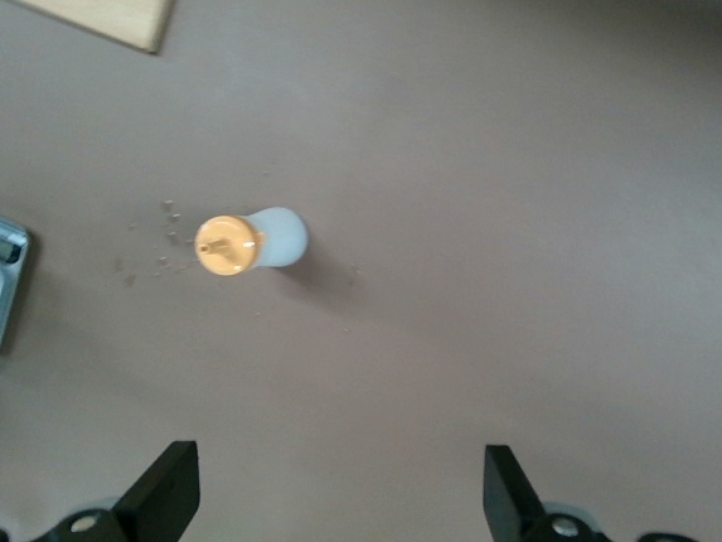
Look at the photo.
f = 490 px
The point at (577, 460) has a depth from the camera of 57.4 cm.
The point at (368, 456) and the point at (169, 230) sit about 37.7 cm from each other.
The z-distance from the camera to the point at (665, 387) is 55.0 cm.
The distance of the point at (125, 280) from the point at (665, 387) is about 67.1 cm.
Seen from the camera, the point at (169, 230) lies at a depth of 61.2 cm.
